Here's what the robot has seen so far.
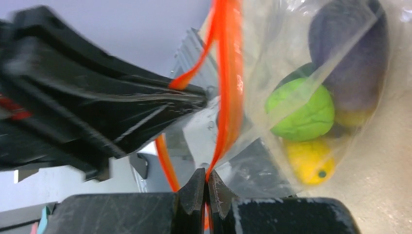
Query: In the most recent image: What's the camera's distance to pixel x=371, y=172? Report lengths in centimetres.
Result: 25.7 cm
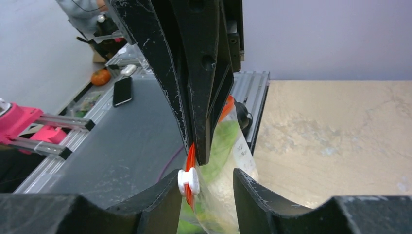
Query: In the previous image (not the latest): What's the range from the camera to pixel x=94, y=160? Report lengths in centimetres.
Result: 14.7 cm
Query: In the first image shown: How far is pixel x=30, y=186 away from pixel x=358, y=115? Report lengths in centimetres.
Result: 252.0 cm
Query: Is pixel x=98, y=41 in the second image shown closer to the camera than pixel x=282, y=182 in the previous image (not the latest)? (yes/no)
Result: no
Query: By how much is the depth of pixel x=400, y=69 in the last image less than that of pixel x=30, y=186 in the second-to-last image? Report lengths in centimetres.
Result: 138.7 cm
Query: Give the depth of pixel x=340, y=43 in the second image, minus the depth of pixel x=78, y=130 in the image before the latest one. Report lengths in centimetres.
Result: 39.2 cm
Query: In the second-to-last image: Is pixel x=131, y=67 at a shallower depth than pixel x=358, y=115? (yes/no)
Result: yes
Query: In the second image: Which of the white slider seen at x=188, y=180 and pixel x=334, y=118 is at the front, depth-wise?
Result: the white slider seen at x=188, y=180
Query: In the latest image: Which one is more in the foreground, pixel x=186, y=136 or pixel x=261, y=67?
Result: pixel x=186, y=136
